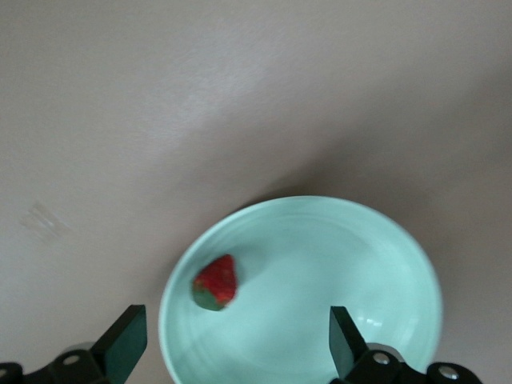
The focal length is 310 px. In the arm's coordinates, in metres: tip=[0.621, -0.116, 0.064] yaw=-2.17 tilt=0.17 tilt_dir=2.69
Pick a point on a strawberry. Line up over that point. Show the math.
Strawberry: pixel (214, 286)
Going straight down, the gripper lands at: (241, 259)
Offset right in the image ≈ -0.018 m
Offset up in the image ≈ -0.006 m
Image right, in the arm's axes = (cos(yaw), sin(yaw)) = (cos(-2.17), sin(-2.17)) = (-0.564, -0.826)
Image up, in the arm's axes = (-sin(yaw), cos(yaw)) = (0.826, -0.564)
Move = offset right · image right + offset up · image up = -0.018 · (-0.564, -0.826) + (-0.006) · (0.826, -0.564) = (0.005, 0.018) m
Target = tip + move = (0.621, -0.116) + (0.005, 0.018) = (0.626, -0.098) m
Length of the move = √(0.005² + 0.018²) = 0.019 m
Lined up already (within 0.02 m)? 0.019 < 0.02, so yes
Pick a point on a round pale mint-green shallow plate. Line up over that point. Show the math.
Round pale mint-green shallow plate: pixel (310, 254)
Going straight down, the gripper lands at: (241, 259)
Offset right in the image ≈ 0.049 m
Offset up in the image ≈ 0.002 m
Image right, in the arm's axes = (cos(yaw), sin(yaw)) = (cos(-2.17), sin(-2.17)) = (-0.564, -0.826)
Image up, in the arm's axes = (-sin(yaw), cos(yaw)) = (0.826, -0.564)
Move = offset right · image right + offset up · image up = 0.049 · (-0.564, -0.826) + 0.002 · (0.826, -0.564) = (-0.026, -0.042) m
Target = tip + move = (0.621, -0.116) + (-0.026, -0.042) = (0.595, -0.158) m
Length of the move = √((-0.026)² + (-0.042)²) = 0.049 m
Lined up already (within 0.02 m)? 0.049 ≥ 0.02, so no
